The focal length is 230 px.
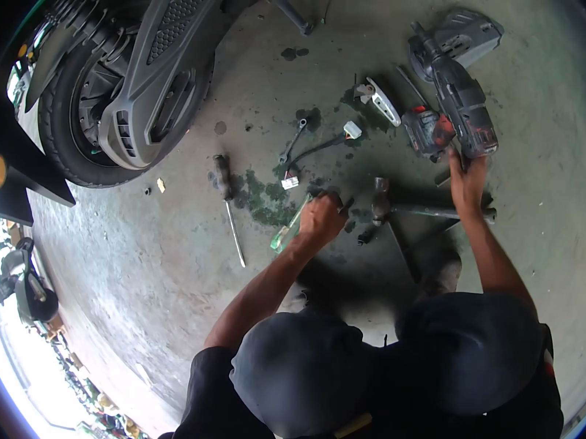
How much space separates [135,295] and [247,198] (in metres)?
0.767

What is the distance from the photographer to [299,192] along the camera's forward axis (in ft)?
1.795

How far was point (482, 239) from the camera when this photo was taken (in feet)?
0.882

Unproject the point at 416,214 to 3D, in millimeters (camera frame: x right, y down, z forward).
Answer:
(290, -12, 473)

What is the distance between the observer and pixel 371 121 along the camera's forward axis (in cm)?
47.7

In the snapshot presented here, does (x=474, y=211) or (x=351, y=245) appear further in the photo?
(x=351, y=245)

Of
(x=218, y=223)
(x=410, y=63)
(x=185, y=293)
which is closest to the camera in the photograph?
(x=410, y=63)

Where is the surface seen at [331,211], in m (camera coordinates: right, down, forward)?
(0.073, -0.016, 0.421)

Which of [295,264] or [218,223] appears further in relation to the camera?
[218,223]

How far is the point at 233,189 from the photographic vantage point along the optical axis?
1.918 feet

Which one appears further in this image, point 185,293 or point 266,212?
point 185,293

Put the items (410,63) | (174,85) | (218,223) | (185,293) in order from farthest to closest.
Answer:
(185,293) > (218,223) > (410,63) > (174,85)

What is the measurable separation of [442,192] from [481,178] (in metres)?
0.184

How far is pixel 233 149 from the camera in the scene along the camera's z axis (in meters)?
0.570

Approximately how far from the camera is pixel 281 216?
569mm

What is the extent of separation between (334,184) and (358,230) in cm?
12.4

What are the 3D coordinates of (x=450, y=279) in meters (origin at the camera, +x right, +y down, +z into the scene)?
(0.381, 0.150, 0.438)

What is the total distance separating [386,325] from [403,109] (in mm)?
575

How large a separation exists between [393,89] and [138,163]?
1.872 ft

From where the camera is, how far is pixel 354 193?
0.518m

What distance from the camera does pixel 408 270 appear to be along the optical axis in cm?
50.4

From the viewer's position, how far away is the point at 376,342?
1.842ft

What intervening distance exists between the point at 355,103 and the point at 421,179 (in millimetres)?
244
